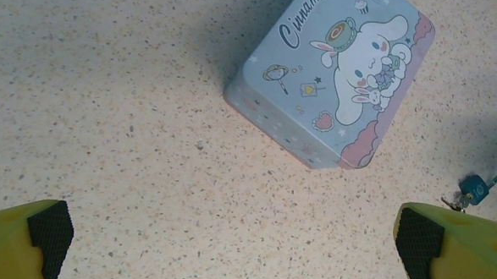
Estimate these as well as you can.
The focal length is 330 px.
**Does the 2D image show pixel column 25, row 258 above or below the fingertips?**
In the 2D image, pixel column 25, row 258 is below the fingertips.

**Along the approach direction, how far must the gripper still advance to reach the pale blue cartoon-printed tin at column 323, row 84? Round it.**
0.18 meters in the pointing direction.

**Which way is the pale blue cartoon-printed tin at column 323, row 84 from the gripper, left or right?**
Easy: right.

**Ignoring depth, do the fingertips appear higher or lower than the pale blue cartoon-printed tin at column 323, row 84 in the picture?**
The fingertips are lower in the picture.

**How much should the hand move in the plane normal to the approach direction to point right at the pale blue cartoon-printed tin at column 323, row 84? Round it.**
You'd move 0.07 meters right and 0.04 meters down.

